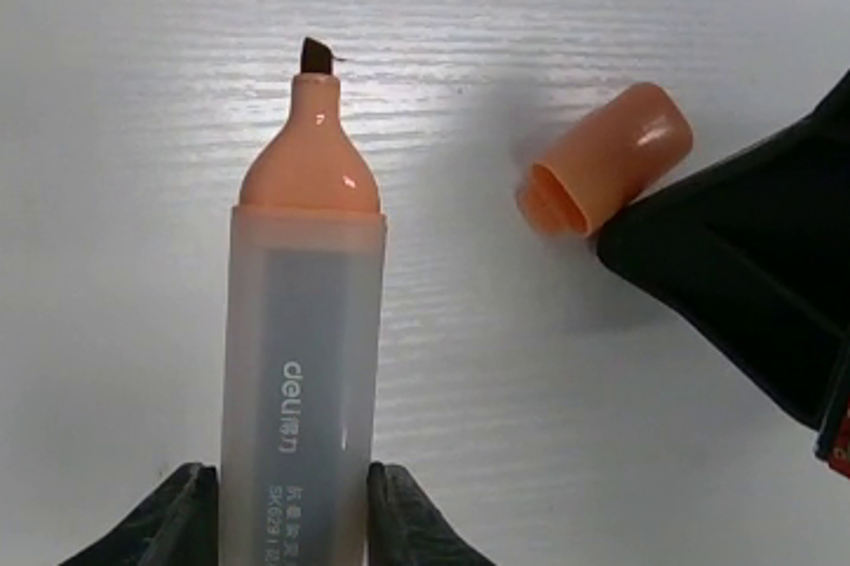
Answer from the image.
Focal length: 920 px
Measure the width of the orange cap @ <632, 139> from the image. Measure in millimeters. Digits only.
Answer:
23
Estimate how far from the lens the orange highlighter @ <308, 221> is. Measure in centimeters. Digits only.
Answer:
13.4
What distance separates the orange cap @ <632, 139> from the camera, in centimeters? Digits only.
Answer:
22.7
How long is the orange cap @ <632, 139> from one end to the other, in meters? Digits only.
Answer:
0.045
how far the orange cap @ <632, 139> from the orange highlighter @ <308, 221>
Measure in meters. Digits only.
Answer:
0.127
